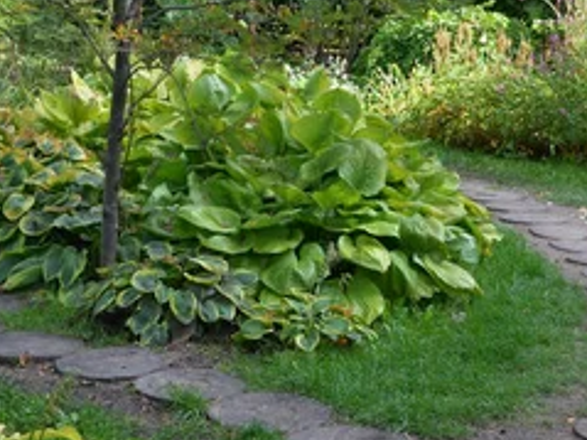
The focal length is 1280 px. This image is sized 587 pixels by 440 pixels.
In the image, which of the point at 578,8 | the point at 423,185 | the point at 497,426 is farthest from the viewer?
the point at 578,8

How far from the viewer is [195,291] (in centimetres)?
466

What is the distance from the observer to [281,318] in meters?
4.55

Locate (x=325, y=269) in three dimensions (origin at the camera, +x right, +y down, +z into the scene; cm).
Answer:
(12, 18, 480)

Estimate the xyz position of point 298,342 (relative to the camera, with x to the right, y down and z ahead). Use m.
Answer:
(0.02, 0.41, 4.39)

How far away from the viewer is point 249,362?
14.2ft

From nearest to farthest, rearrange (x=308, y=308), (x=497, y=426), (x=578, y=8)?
(x=497, y=426) < (x=308, y=308) < (x=578, y=8)

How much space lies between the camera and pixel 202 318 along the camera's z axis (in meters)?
4.57

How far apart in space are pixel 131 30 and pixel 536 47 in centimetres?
633

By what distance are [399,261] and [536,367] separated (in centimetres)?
80

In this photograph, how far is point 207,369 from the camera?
4.27m

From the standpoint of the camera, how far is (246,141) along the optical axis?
3473 millimetres

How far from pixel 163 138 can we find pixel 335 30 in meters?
1.46

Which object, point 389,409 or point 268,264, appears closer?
point 389,409

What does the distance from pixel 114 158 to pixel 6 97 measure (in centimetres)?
365

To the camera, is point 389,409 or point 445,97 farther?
point 445,97

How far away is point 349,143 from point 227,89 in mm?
677

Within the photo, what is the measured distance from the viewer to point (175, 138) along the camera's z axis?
5.24 meters

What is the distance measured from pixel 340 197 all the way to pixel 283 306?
22.3 inches

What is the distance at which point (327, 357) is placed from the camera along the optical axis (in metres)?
4.35

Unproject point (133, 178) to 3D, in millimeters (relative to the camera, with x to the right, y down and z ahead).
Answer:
(-676, -181, 5574)

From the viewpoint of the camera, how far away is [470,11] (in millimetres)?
10185

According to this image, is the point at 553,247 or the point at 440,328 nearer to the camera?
the point at 440,328
